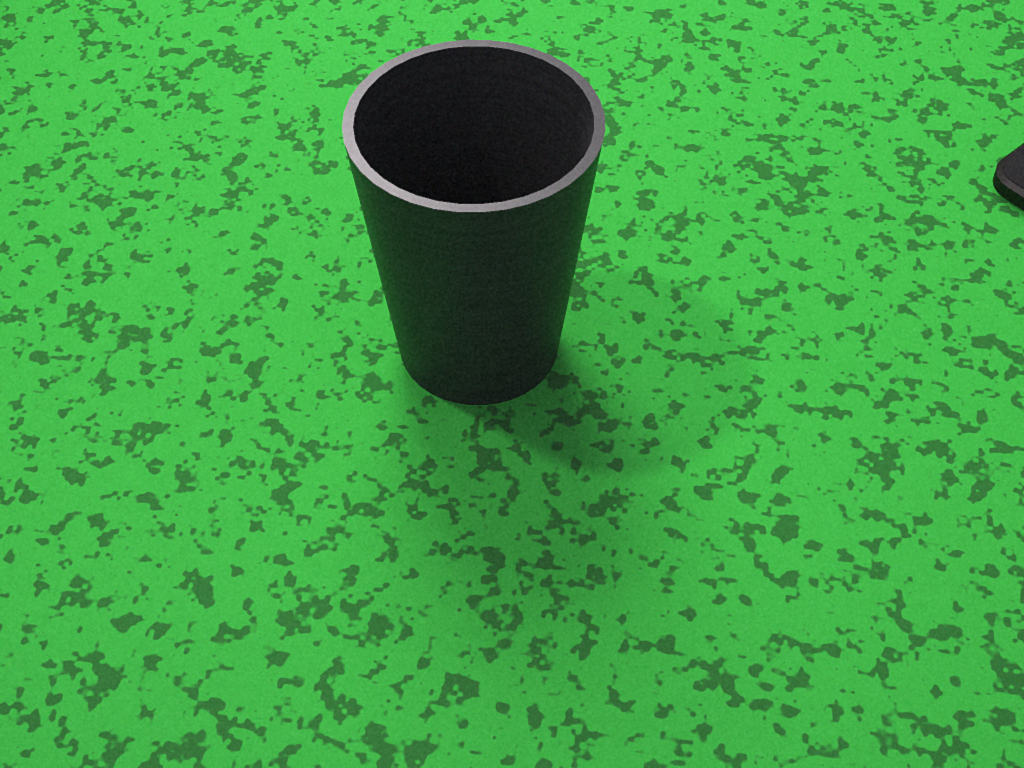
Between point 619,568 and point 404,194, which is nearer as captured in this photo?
point 404,194

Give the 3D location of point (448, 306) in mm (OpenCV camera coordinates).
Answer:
(-18, -22, 430)

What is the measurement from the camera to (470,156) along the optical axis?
46.4 cm

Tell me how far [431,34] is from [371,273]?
12.7 centimetres

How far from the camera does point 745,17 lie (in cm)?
59.5

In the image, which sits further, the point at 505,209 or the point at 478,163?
the point at 478,163

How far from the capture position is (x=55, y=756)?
396 mm

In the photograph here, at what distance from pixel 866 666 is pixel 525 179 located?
0.563ft

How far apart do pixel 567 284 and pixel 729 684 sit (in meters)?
0.121

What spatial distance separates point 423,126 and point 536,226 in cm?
6.5

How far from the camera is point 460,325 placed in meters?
0.436

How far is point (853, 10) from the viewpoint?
1.961ft

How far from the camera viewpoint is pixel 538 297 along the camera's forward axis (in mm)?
434

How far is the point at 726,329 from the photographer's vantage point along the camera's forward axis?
491 millimetres

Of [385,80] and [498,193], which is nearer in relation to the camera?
[385,80]

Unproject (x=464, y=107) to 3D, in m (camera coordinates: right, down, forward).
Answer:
(-0.014, -0.081, 0.452)

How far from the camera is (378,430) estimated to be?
46.4cm
